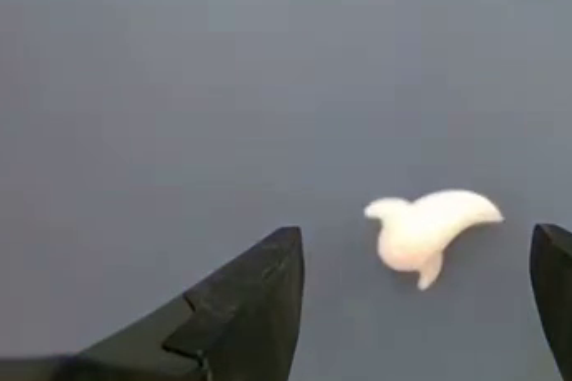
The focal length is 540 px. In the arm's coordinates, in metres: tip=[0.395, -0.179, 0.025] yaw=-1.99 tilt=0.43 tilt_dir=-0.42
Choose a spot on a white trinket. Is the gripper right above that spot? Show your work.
White trinket: pixel (430, 231)
Going straight down, the gripper lands at: (407, 248)
Offset right in the picture ≈ 0.006 m
Offset up in the picture ≈ 0.005 m
Picture right, in the arm's axes = (cos(yaw), sin(yaw)) = (cos(-1.99), sin(-1.99)) = (-0.407, -0.913)
Picture up, in the arm's axes = (-sin(yaw), cos(yaw)) = (0.913, -0.407)
Move = offset right × picture right + offset up × picture up = 0.006 × (-0.407, -0.913) + 0.005 × (0.913, -0.407) = (0.002, -0.008) m
Goal = tip + move = (0.395, -0.179) + (0.002, -0.008) = (0.397, -0.187) m
Length of the move = √(0.002² + (-0.008)²) = 0.008 m
Lined up (within 0.02 m)? 0.008 < 0.02, so yes
